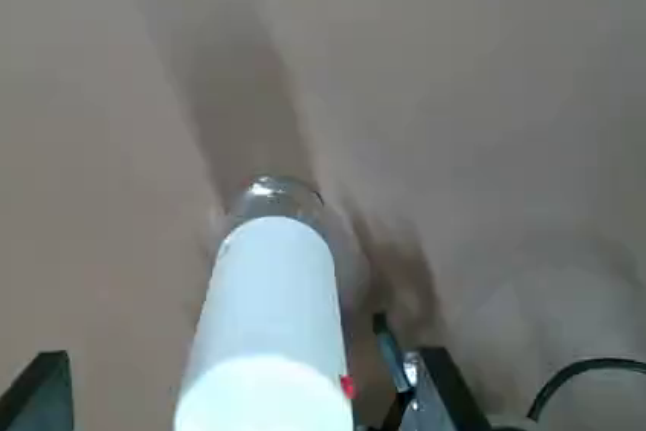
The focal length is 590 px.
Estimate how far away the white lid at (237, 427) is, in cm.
18.9
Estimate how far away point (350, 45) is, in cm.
32.7
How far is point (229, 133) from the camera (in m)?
0.342
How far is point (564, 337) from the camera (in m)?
0.373
